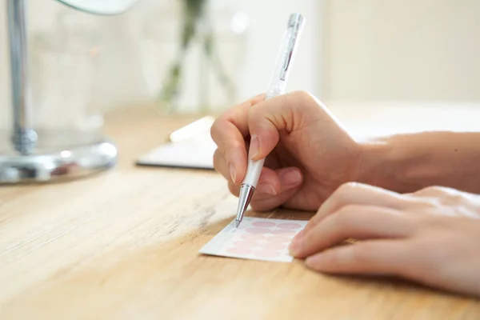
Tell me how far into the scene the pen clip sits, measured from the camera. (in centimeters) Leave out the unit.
65.8
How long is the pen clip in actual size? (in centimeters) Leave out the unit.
4.4
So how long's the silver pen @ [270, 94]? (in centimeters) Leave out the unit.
14.2
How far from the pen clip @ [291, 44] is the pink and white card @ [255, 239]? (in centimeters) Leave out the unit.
14.6
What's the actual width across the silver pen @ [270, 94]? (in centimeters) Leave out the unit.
1.1
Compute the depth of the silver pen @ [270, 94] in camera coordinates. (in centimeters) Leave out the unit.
65.1
